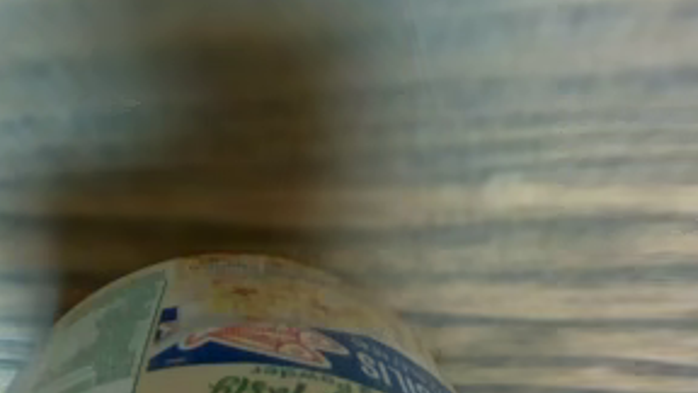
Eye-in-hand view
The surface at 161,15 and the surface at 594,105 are 0.066 metres apart.
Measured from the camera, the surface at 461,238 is 0.127 metres away.
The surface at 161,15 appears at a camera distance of 0.112 metres.
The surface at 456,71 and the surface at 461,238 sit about 0.026 metres from each other.
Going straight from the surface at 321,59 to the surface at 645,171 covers 0.054 metres.
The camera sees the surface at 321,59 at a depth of 0.117 metres.
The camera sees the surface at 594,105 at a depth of 0.125 metres.
